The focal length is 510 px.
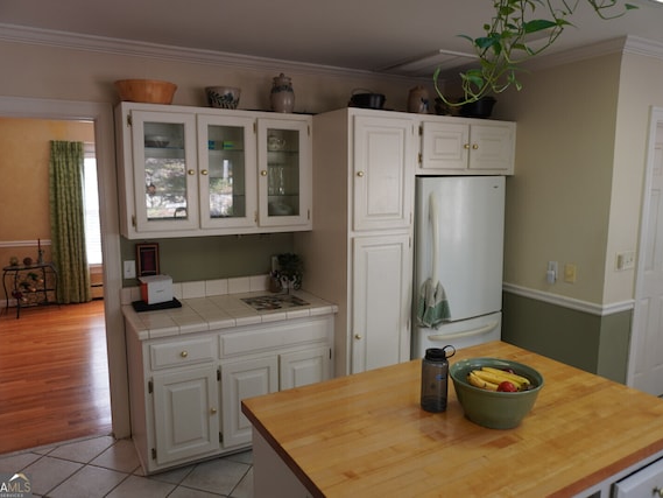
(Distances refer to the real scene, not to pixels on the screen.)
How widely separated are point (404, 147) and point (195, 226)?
1340 mm

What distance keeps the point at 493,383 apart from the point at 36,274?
653 centimetres

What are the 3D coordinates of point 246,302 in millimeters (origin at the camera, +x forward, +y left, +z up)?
(3228, 539, -339)

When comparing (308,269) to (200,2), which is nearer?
(200,2)

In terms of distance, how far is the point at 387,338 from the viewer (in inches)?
126

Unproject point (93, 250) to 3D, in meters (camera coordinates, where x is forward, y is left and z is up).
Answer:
(7.03, 3.28, -0.02)

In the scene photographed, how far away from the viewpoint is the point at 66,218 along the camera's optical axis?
21.9ft

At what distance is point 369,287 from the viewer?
310cm

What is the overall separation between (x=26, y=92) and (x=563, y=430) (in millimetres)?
3003

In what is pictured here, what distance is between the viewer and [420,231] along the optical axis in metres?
3.21

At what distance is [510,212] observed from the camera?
12.0 feet

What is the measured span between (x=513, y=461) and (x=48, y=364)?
4.43 m

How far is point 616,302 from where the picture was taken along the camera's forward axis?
318 centimetres

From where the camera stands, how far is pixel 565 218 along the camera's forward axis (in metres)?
3.29

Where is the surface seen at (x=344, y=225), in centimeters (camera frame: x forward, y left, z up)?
(301, -8, 14)

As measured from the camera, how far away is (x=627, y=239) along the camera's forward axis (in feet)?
10.4

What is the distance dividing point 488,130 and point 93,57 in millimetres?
2477

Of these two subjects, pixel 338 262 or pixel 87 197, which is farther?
pixel 87 197

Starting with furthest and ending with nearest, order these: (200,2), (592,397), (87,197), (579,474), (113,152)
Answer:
(87,197) > (113,152) > (200,2) > (592,397) > (579,474)

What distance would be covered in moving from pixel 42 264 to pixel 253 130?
15.9ft

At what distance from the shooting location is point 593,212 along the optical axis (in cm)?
313

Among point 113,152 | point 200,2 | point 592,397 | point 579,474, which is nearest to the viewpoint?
point 579,474

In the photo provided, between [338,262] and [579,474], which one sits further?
[338,262]
